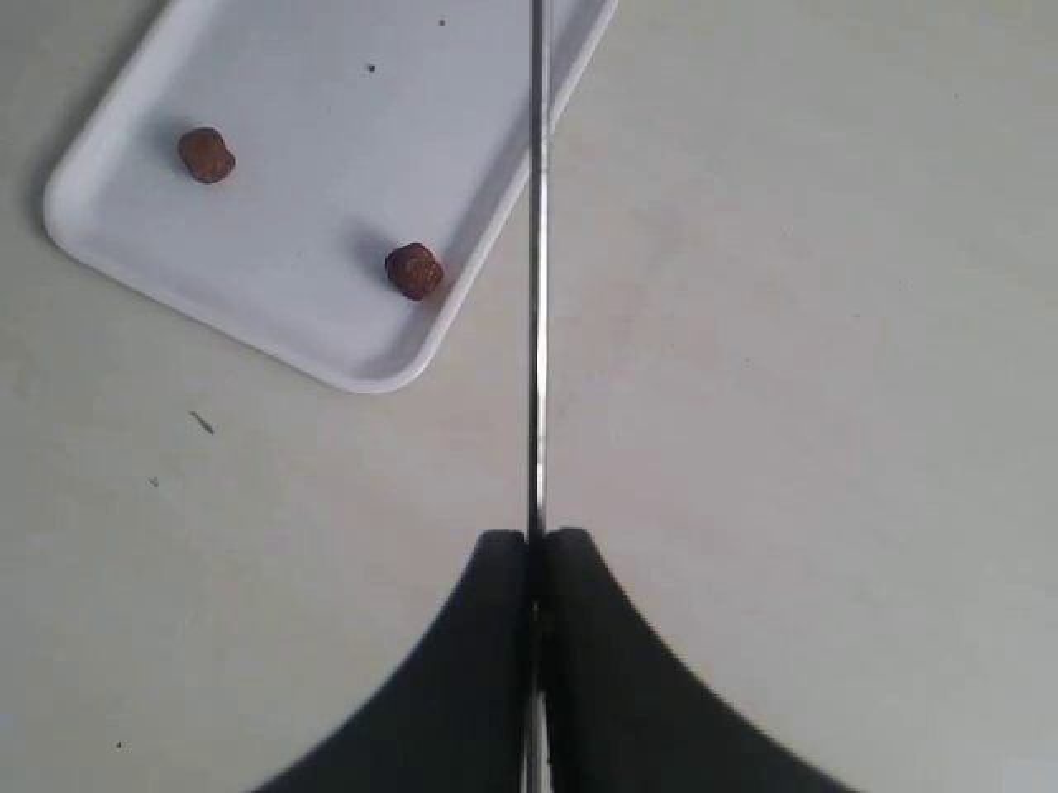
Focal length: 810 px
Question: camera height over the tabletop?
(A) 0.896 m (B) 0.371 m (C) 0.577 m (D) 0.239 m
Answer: (B) 0.371 m

